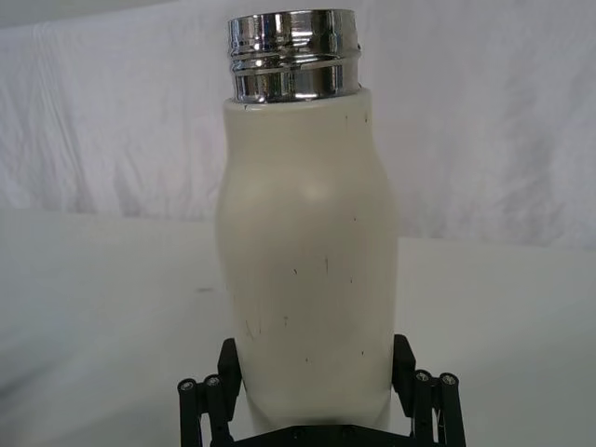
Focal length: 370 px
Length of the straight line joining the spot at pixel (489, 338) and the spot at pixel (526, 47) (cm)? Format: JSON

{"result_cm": 32.2}

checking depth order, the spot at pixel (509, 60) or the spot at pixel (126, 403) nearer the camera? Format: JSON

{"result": "spot at pixel (126, 403)"}

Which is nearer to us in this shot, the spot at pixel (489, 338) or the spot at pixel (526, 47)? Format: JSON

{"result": "spot at pixel (489, 338)"}

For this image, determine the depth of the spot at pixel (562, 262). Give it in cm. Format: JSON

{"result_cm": 39.8}

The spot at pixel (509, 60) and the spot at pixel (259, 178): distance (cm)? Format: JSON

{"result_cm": 42.5}

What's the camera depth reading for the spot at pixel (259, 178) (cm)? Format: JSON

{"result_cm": 11.4}

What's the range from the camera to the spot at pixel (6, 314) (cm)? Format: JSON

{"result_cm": 38.7}

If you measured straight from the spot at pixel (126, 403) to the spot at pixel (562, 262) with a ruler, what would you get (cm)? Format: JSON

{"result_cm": 44.4}

